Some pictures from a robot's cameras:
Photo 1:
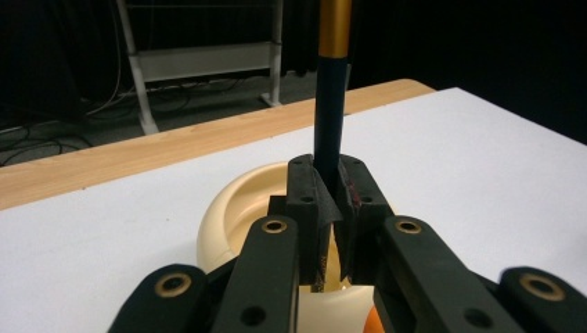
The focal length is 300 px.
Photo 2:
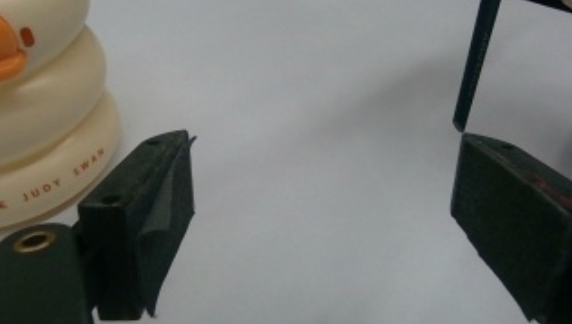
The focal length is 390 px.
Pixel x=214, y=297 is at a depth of 156 millimetres.
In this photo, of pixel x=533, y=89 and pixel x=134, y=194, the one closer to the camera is pixel x=134, y=194.
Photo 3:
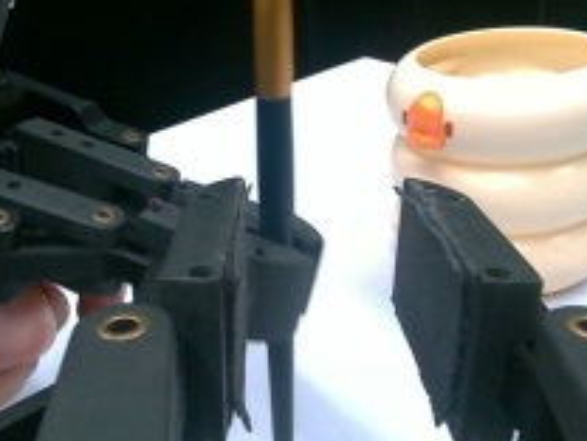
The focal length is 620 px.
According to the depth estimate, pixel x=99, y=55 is 1040 millimetres from the camera.
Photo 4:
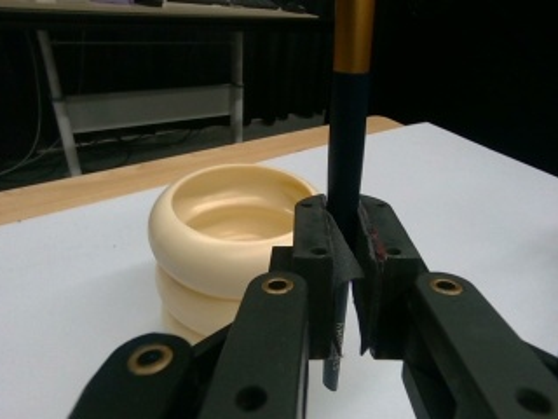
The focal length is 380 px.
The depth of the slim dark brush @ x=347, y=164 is 96 millimetres.
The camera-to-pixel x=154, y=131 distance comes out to 2179 millimetres.
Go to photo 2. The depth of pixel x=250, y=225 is 182 millimetres.
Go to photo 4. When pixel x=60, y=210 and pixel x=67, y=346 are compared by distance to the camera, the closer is pixel x=67, y=346.
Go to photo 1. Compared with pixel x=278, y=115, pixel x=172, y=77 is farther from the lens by 1084 millimetres.
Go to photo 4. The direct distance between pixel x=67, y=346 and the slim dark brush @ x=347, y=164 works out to 228 millimetres.
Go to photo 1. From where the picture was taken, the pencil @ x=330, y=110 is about 95 millimetres away.
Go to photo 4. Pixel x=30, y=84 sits 1409 millimetres from the camera.
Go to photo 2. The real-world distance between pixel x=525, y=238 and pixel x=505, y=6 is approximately 446 millimetres.
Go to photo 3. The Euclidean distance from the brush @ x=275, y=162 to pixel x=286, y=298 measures 30 millimetres.
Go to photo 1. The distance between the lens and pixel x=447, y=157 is 376 millimetres.
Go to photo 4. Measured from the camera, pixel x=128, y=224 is 348 millimetres away.
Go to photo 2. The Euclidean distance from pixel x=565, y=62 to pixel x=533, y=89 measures 77 millimetres.
